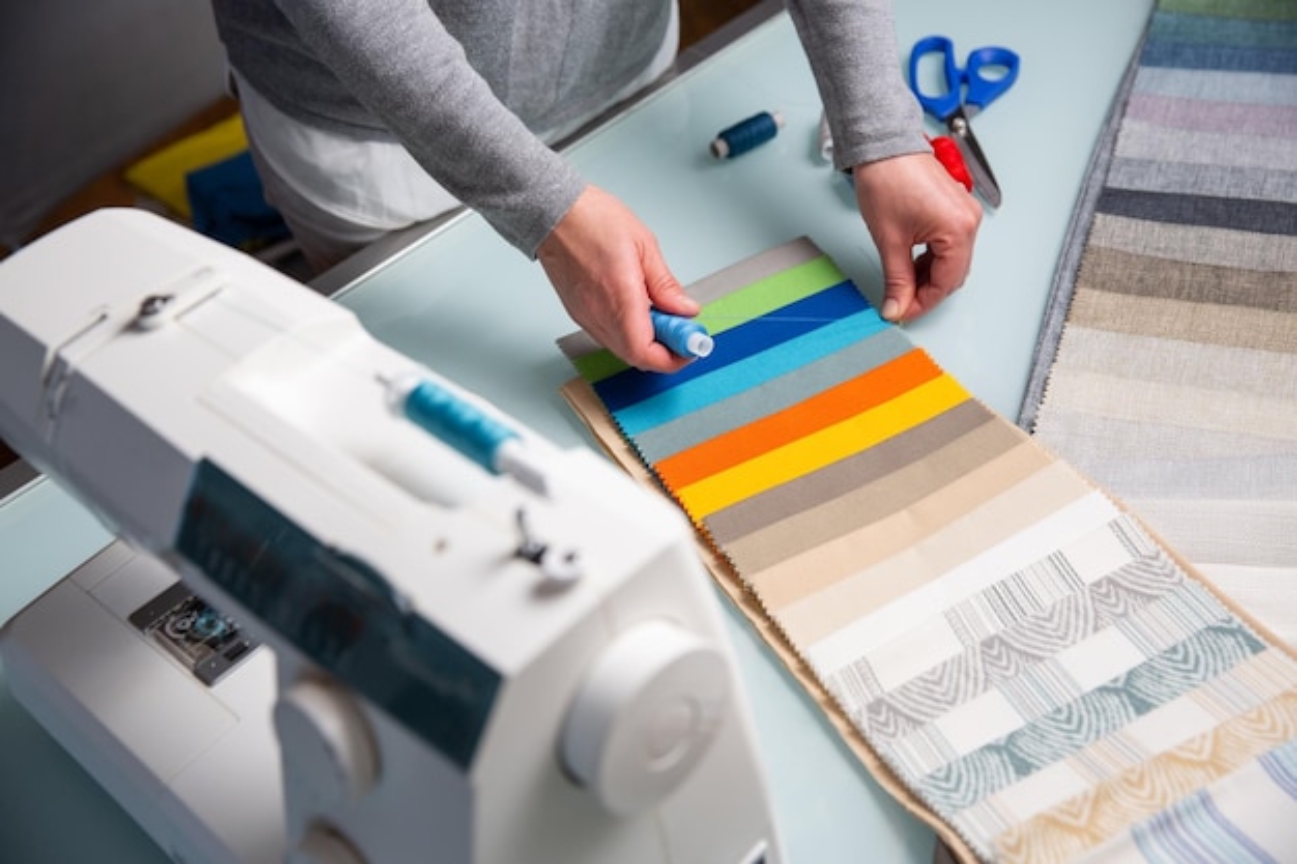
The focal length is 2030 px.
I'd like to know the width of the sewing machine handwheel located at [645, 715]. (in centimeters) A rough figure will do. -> 8cm
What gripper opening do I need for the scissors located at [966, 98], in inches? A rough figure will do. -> 3in
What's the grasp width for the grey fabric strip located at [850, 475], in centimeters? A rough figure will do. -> 3cm
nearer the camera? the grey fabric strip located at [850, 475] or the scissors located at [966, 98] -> the grey fabric strip
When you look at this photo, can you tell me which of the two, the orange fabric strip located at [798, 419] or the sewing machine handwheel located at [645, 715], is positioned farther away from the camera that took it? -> the orange fabric strip
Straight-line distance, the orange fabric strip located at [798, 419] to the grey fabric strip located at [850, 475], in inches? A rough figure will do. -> 2in
